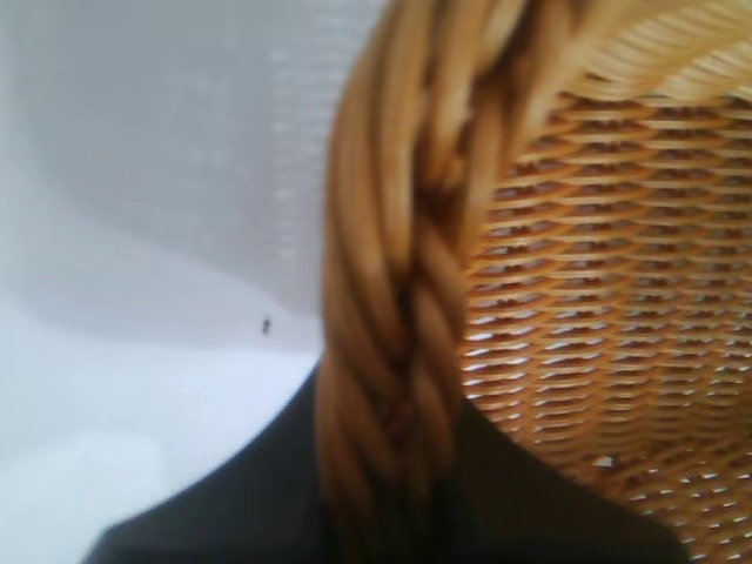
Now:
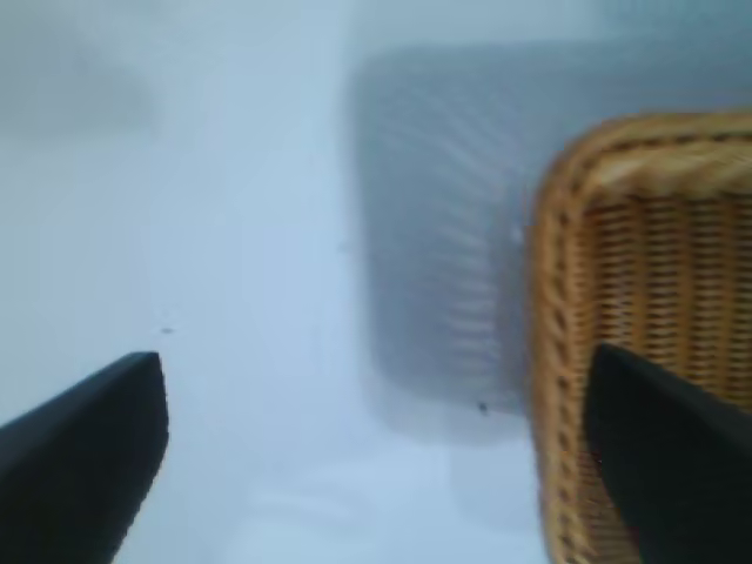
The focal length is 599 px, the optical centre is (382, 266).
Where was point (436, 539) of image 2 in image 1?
[143, 487]
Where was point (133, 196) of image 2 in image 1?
out of view
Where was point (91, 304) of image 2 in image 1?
out of view
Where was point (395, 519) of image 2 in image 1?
[83, 455]
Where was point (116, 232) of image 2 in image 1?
out of view
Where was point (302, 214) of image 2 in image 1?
out of view
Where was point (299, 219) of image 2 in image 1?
out of view
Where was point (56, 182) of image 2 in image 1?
out of view
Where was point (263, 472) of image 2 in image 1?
out of view
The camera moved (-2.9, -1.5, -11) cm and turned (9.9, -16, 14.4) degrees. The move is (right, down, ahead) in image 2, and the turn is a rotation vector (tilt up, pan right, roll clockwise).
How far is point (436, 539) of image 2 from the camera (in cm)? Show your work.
In image 1: (143, 487)
Lens distortion: small
Without the rotation = (143, 487) rotated by (-9.9, 16, -14.4) degrees = (384, 631)
Parallax in y = 631 − 539 = 92 px
Pixels from centre = 631 − 266 = 365 px
Depth = (focal length × move down − pixels from centre × move ahead) ÷ parallax = (599 × (-1.5) − 365 × (-11)) ÷ 92 = (-898.5 − (-4015)) ÷ 92 = 3116.5 ÷ 92 = 33.9 cm
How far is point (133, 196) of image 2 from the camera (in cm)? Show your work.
In image 1: out of view, so can't triangulate
Estimated depth ≈ 28.3 cm
